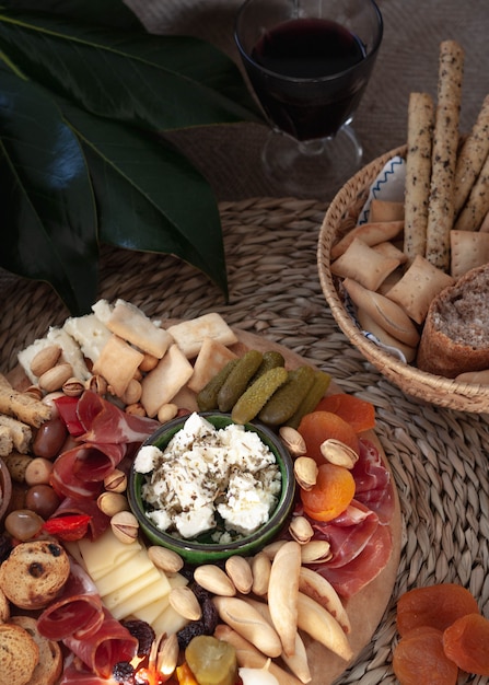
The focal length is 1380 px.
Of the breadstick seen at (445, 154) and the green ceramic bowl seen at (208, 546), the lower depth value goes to the green ceramic bowl.
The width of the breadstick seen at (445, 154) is 13 mm.
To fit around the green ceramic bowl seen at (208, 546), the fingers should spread 86 mm.
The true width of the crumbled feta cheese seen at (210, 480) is 80 mm.
